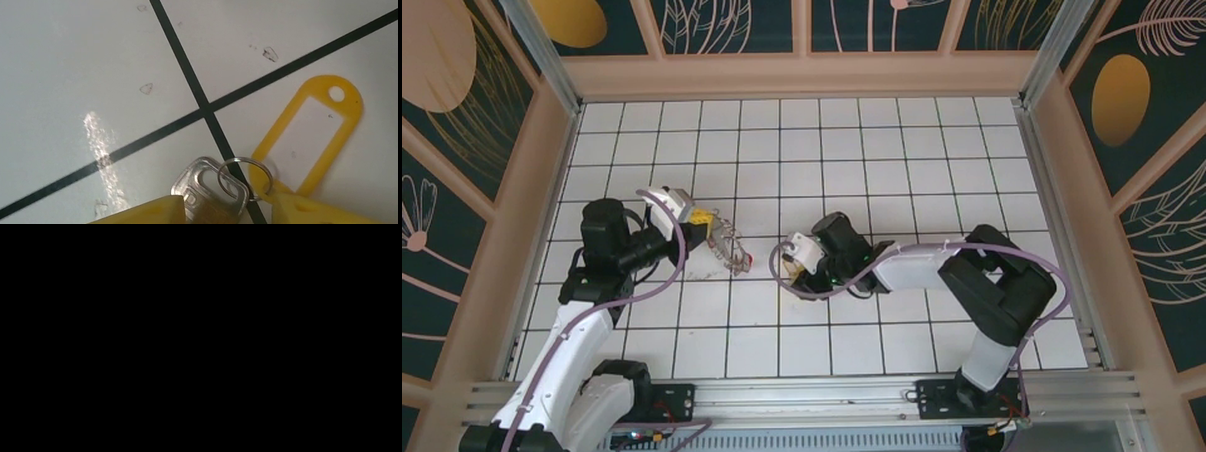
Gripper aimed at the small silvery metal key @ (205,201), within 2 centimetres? Yes
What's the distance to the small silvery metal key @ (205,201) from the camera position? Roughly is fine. Estimated at 10 centimetres.
